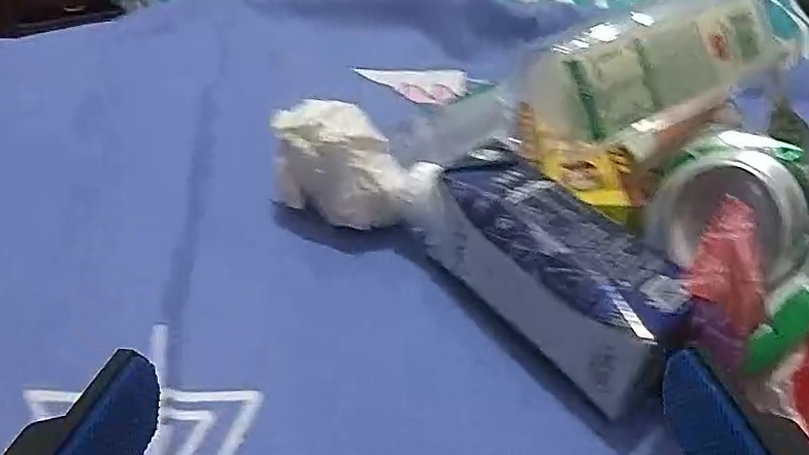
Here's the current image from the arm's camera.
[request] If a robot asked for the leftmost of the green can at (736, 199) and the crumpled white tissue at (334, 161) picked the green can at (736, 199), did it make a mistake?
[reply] yes
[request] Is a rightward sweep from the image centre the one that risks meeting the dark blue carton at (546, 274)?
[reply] yes
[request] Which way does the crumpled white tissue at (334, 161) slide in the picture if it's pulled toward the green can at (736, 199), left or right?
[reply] right
